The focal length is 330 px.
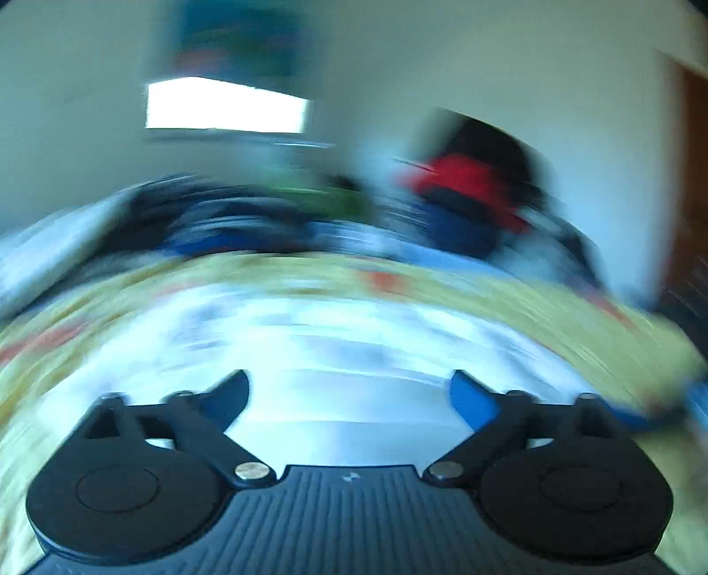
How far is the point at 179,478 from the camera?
0.051m

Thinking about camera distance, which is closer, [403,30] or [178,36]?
[178,36]

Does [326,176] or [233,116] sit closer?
[233,116]

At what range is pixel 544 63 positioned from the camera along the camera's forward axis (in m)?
1.527

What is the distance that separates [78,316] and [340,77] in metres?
2.817

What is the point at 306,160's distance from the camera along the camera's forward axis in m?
2.078

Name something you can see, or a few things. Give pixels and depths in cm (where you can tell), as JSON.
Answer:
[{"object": "brown door", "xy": [690, 199]}, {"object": "jacket", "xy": [336, 336]}, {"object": "bedspread", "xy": [487, 292], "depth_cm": 63.2}]

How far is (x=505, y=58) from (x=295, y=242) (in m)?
2.153

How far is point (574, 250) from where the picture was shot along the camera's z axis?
1.619m

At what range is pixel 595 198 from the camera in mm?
1590

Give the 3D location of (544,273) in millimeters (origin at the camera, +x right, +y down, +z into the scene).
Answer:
(978, -99, 1475)

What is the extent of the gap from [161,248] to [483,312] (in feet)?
2.399

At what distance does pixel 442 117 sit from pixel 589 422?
8.261 ft

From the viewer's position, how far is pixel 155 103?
4.802 ft

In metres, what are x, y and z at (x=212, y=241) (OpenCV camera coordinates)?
(-0.296, -0.111, 0.667)

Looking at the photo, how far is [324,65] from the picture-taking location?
7.443 ft

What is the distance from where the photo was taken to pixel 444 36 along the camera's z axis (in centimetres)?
190.6
